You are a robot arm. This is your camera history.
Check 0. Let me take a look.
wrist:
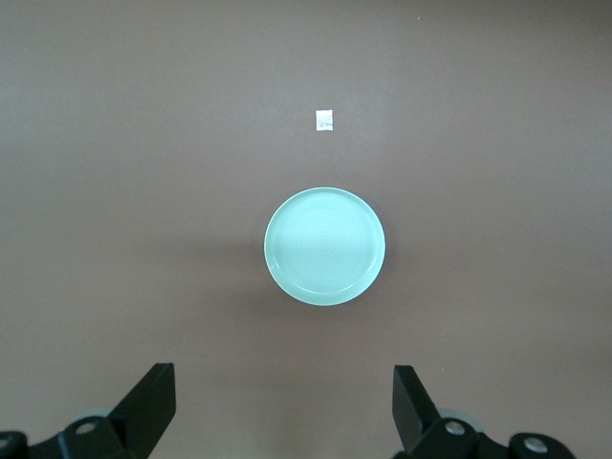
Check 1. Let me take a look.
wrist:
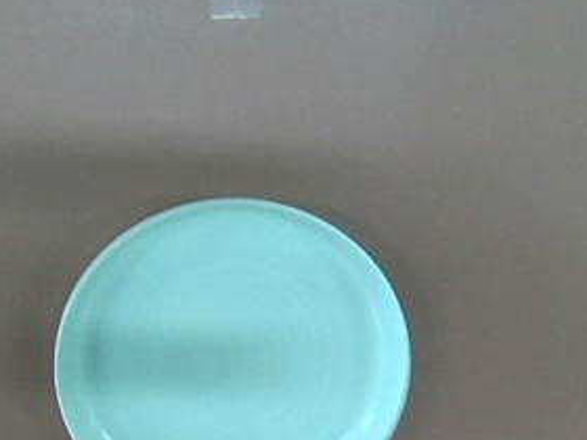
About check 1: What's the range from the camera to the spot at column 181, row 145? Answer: The z-distance from the camera to the spot at column 181, row 145 is 40.4 centimeters.
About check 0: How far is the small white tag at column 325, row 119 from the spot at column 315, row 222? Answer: As the crow flies, the small white tag at column 325, row 119 to the spot at column 315, row 222 is 15.4 centimeters.
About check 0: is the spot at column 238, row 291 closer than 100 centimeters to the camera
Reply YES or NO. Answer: YES
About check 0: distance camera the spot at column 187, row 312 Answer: The spot at column 187, row 312 appears at a camera distance of 60.0 centimeters.
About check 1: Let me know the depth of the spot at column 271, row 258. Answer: The spot at column 271, row 258 lies at roughly 42.0 centimeters from the camera.
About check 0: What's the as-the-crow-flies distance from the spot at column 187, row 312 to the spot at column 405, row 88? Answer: The spot at column 405, row 88 lies at a distance from the spot at column 187, row 312 of about 48.3 centimeters.
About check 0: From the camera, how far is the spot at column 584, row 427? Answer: From where the picture was taken, the spot at column 584, row 427 is about 63.6 centimeters away.
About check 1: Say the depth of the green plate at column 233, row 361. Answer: The camera sees the green plate at column 233, row 361 at a depth of 43.1 centimeters.
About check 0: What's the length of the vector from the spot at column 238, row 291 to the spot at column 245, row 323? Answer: From the spot at column 238, row 291 to the spot at column 245, row 323 it is 5.3 centimeters.
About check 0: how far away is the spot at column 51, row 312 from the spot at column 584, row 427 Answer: The distance separating the spot at column 584, row 427 and the spot at column 51, row 312 is roughly 92.1 centimeters.
